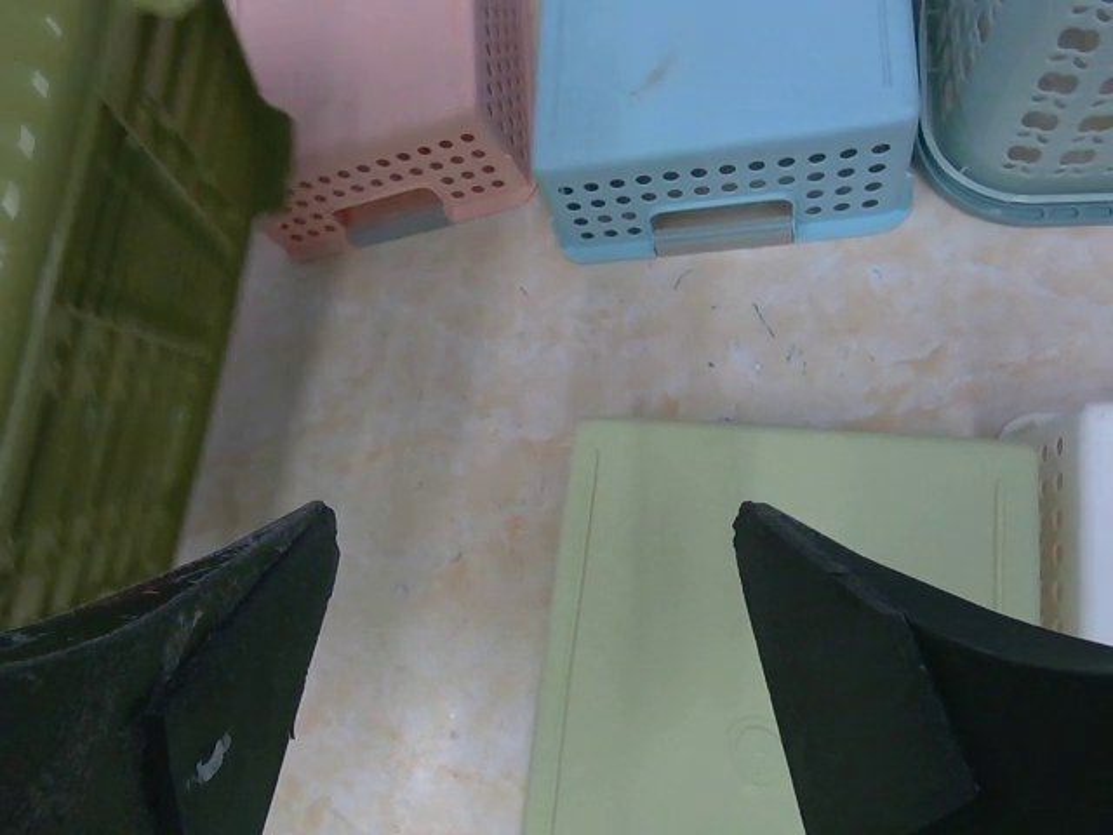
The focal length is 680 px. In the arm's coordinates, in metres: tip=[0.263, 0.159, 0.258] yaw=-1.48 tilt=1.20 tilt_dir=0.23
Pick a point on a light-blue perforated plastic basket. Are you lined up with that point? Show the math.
Light-blue perforated plastic basket: at (701, 126)
Spot straight below the gripper: (665, 574)
Offset right in the picture ≈ 0.031 m
Offset up in the picture ≈ 0.217 m
Picture right, in the arm's axes = (cos(yaw), sin(yaw)) = (cos(-1.48), sin(-1.48)) = (0.091, -0.996)
Picture up, in the arm's axes = (-sin(yaw), cos(yaw)) = (0.996, 0.091)
Move = offset right * picture right + offset up * picture up = 0.031 * (0.091, -0.996) + 0.217 * (0.996, 0.091) = (0.219, -0.011) m
Goal = tip + move = (0.263, 0.159) + (0.219, -0.011) = (0.482, 0.148) m
Distance to move = sqrt(0.219^2 + (-0.011)^2) = 0.219 m
Lined up (within 0.02 m)? 0.219 >= 0.02, so no
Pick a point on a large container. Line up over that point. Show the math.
Large container: at (145, 152)
Spot straight below the gripper: (665, 574)
Offset right in the picture ≈ -0.170 m
Offset up in the picture ≈ 0.152 m
Picture right, in the arm's axes = (cos(yaw), sin(yaw)) = (cos(-1.48), sin(-1.48)) = (0.091, -0.996)
Picture up, in the arm's axes = (-sin(yaw), cos(yaw)) = (0.996, 0.091)
Move = offset right * picture right + offset up * picture up = -0.170 * (0.091, -0.996) + 0.152 * (0.996, 0.091) = (0.136, 0.183) m
Goal = tip + move = (0.263, 0.159) + (0.136, 0.183) = (0.399, 0.342) m
Distance to move = sqrt(0.136^2 + 0.183^2) = 0.228 m
Lined up before moving (within 0.02 m)? 0.228 >= 0.02, so no
